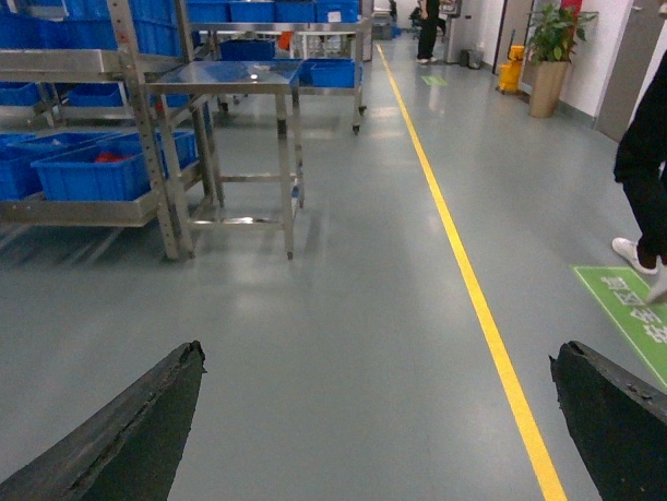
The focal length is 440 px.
Operator: Let me know the depth of the spot at pixel column 171, row 30.
Robot: Along the camera's viewing axis, the spot at pixel column 171, row 30 is 2.11 m out.
Operator: From the camera, how far is the spot at pixel column 50, row 472?
Robot: The spot at pixel column 50, row 472 appears at a camera distance of 0.06 m.
Operator: Which one is closer to the lens, the spot at pixel column 14, row 168 or the spot at pixel column 96, row 153, in this image?
Robot: Comparing the spot at pixel column 14, row 168 with the spot at pixel column 96, row 153, the nearer to the camera is the spot at pixel column 14, row 168.
Operator: Which of the spot at pixel column 119, row 11 and the spot at pixel column 162, row 247 is at the greater distance from the camera?
Robot: When the spot at pixel column 119, row 11 and the spot at pixel column 162, row 247 are compared by camera distance, the farther is the spot at pixel column 162, row 247.
Operator: Camera-to-spot at pixel column 35, row 33 range?
Robot: The range from the camera to the spot at pixel column 35, row 33 is 1.88 m.
